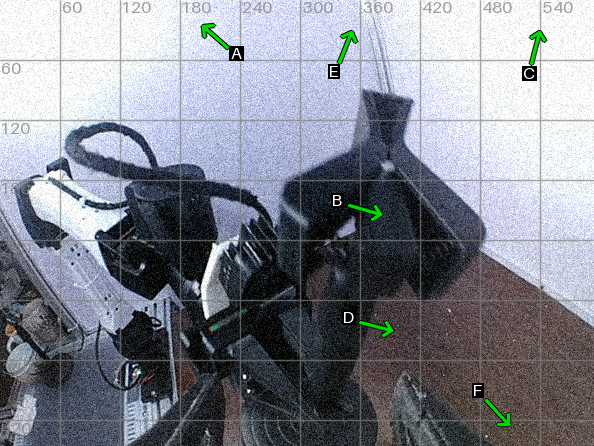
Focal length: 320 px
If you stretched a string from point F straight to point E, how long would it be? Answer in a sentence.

The straight-line distance between point F and point E is 86.2 cm.

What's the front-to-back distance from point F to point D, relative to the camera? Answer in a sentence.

Relative to point F, point D is further back by 21.8 cm.

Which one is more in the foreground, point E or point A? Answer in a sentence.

Depth-wise, of point E and point A, the nearer is point A.

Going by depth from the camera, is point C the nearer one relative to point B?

No.

